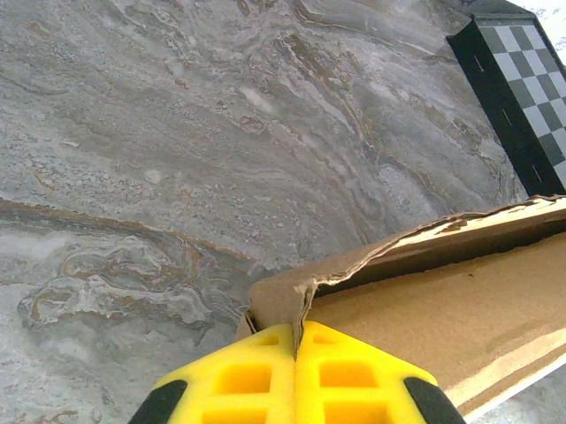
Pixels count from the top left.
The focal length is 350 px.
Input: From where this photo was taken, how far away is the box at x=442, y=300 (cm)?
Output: 12.9
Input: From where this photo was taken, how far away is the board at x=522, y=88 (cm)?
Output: 44.1
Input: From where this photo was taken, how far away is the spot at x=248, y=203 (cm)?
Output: 26.6
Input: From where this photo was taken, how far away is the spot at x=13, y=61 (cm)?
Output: 22.2
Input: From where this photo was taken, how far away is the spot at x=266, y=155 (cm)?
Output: 28.7
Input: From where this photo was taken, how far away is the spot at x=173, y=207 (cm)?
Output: 24.0
